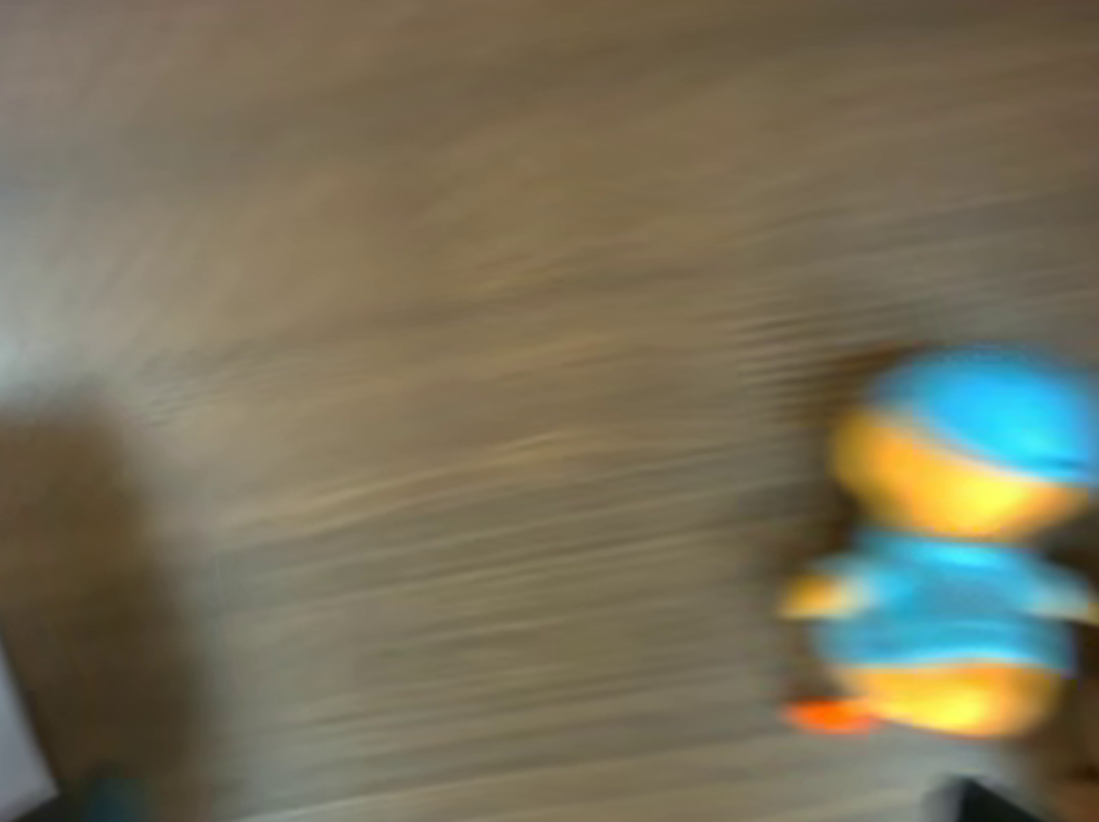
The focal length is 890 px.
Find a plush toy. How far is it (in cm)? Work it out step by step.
Pixel: (979, 445)
Edge pixels: (934, 729), (973, 350)
Size in the image = sqrt((973 - 934)^2 + (729 - 350)^2) = 381 px
Physical size ≈ 9.8 cm
Depth = focal length * physical size / size in the image = 890 * 9.8 / 381 = 22.9 cm
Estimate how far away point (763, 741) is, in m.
0.27
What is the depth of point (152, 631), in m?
0.26
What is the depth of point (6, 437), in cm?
24.7
